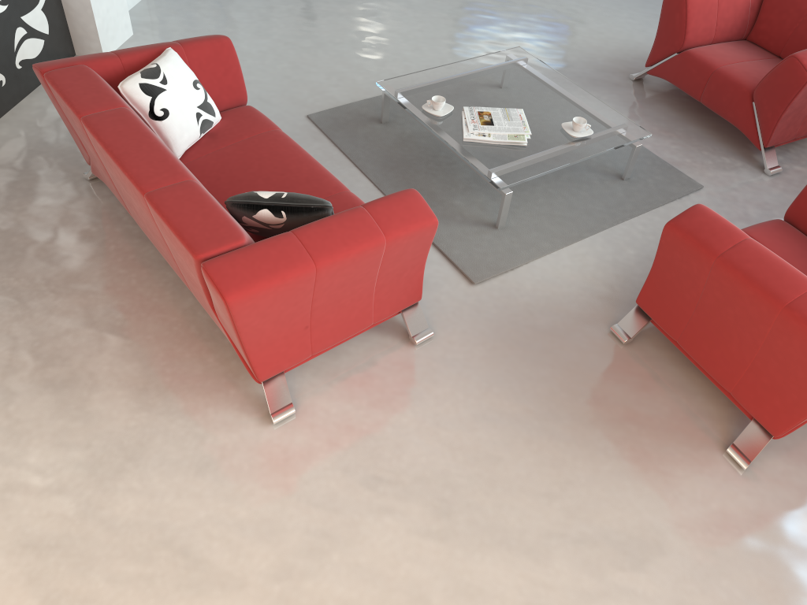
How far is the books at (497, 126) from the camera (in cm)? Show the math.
Endpoints: (463, 124), (529, 127)
Real size ≈ 36.3 cm
Apparent size = √((529 − 463)² + (127 − 124)²) = 66 px
Focal length ≈ 700 px
Distance = focal length × real size ÷ apparent size = 700 × 36.3 ÷ 66 = 385.0 cm
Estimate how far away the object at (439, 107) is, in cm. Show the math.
Endpoints: (432, 96), (449, 113)
Real size ≈ 13.5 cm
Apparent size = √((449 − 432)² + (113 − 96)²) = 24 px
Distance = focal length × real size ÷ apparent size = 700 × 13.5 ÷ 24 = 393.8 cm
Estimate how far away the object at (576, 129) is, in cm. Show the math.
Endpoints: (562, 127), (591, 127)
Real size ≈ 16.1 cm
Apparent size = 591 − 562 = 29 px
Distance = focal length × real size ÷ apparent size = 700 × 16.1 ÷ 29 = 388.6 cm
